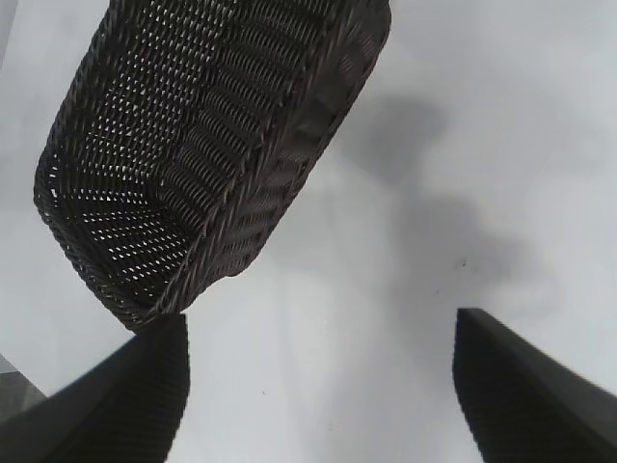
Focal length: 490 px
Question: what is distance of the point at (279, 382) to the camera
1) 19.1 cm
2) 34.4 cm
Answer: 2)

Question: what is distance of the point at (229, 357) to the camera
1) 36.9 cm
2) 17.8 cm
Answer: 1)

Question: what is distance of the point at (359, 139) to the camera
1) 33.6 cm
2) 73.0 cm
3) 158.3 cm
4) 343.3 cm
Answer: 1)

